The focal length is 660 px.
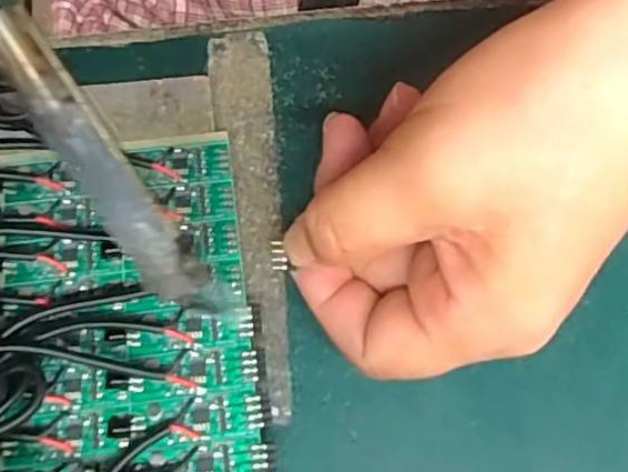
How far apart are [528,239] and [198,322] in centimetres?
10.4

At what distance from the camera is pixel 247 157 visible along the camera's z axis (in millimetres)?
232

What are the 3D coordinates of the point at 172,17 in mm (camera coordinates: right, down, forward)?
(-70, -108, 315)

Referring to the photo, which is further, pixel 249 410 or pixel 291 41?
pixel 291 41

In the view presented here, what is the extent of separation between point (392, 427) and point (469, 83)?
11.4 centimetres

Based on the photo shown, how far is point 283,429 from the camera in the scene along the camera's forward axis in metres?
0.21

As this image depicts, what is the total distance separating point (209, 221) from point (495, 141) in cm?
10.2

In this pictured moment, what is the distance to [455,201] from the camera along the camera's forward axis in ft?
0.51

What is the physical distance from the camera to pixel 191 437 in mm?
199

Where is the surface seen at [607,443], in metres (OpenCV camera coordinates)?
(0.091, 0.064, 0.215)

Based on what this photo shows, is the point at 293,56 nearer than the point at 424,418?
No

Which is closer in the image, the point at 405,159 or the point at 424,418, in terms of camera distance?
the point at 405,159

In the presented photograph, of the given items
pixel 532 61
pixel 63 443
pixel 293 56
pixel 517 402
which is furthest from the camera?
pixel 293 56

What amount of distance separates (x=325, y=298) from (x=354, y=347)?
17 mm

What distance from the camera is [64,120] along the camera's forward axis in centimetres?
15.4

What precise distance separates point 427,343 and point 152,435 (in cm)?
8.5

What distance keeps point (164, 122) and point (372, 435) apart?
12.4 cm

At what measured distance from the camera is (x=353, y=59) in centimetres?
24.2

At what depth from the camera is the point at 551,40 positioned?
5.80 inches

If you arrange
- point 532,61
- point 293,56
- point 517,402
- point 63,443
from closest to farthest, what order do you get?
point 532,61 → point 63,443 → point 517,402 → point 293,56

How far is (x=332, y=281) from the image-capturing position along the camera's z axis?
199 mm

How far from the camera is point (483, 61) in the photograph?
0.15 metres

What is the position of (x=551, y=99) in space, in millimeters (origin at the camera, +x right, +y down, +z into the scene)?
(52, -30, 146)
